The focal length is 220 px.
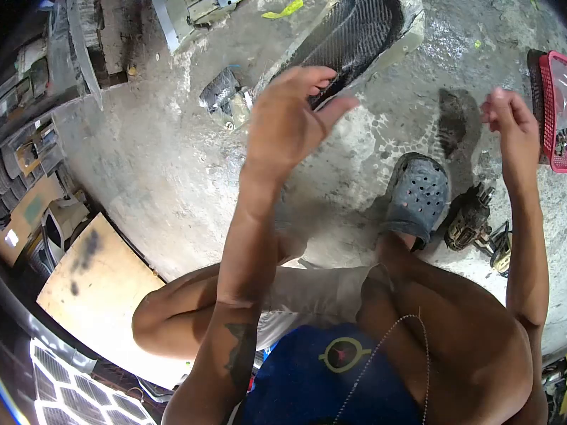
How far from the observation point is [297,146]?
205 millimetres

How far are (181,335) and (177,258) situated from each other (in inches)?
41.99

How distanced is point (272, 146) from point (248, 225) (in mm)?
97

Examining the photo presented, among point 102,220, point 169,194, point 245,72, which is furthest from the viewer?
point 102,220

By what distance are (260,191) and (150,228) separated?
1195 millimetres

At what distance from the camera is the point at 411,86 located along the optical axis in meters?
0.266

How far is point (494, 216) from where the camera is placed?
30.9cm

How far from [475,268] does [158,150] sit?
104.8 cm

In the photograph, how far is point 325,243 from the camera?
1.950ft

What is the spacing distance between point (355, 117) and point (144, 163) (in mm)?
780

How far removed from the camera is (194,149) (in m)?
0.563

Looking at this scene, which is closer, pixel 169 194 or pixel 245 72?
pixel 245 72

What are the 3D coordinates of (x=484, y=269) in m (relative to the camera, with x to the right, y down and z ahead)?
(0.559, 0.153, 0.394)

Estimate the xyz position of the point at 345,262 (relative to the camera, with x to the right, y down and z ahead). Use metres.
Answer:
(0.181, 0.147, 0.609)

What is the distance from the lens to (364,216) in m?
0.485

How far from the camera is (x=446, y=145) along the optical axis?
0.294 meters

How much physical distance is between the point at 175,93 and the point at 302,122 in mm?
455

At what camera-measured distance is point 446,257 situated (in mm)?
441

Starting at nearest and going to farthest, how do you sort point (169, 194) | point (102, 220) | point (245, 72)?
1. point (245, 72)
2. point (169, 194)
3. point (102, 220)

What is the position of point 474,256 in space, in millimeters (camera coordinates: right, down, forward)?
(497, 108, 396)

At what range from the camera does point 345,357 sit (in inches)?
7.64
